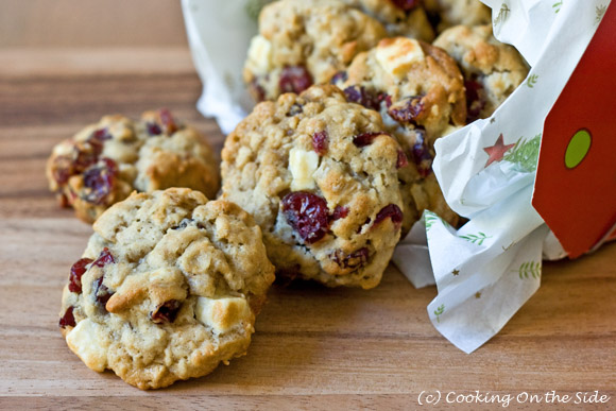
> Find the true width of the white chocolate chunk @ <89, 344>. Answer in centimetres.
approximately 1.0cm
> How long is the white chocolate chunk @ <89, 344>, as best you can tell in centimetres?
approximately 1.5cm
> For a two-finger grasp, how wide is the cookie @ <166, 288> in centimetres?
approximately 6.2cm
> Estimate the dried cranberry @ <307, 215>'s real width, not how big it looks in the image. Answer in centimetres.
approximately 1.3cm
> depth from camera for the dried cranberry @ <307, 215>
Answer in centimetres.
approximately 30.1cm
